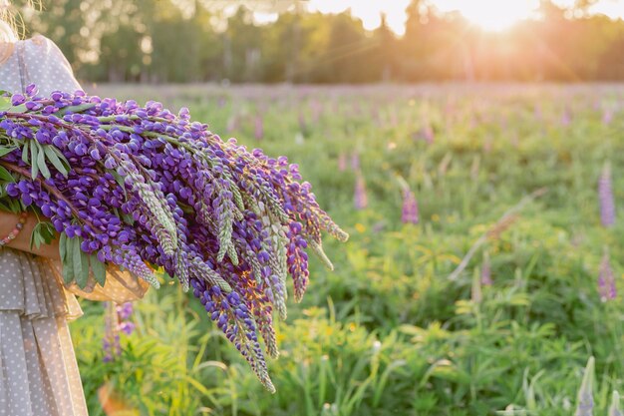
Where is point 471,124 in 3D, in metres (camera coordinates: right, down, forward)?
(2.32, -1.21, 9.77)

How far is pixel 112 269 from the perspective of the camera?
1.83 meters

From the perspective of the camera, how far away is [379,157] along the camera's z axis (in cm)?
901

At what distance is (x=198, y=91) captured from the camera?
16109mm

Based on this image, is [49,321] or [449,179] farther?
[449,179]

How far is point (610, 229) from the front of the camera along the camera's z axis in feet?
20.3

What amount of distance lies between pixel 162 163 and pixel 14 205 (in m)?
0.41

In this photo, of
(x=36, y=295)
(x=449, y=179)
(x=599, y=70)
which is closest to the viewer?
(x=36, y=295)

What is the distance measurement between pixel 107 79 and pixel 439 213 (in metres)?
47.4

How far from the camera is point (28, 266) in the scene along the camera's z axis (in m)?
1.90

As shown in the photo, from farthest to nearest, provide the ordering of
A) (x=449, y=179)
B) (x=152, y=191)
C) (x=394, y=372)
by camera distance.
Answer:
1. (x=449, y=179)
2. (x=394, y=372)
3. (x=152, y=191)

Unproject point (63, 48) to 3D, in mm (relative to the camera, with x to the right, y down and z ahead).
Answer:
(-13612, -8729, 36938)

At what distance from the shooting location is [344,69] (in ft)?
137

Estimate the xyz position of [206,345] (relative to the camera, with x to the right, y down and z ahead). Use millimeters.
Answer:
(-680, 889, 4363)

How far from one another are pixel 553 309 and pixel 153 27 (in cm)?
4423

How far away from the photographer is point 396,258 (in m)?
5.20

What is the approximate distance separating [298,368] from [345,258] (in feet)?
6.44

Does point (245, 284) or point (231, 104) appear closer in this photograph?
point (245, 284)

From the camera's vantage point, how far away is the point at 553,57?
3709cm

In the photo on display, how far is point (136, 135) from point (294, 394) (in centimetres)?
213

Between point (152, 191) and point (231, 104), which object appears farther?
point (231, 104)

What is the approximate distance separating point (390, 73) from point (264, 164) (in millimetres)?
38791

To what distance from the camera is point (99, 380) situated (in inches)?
125
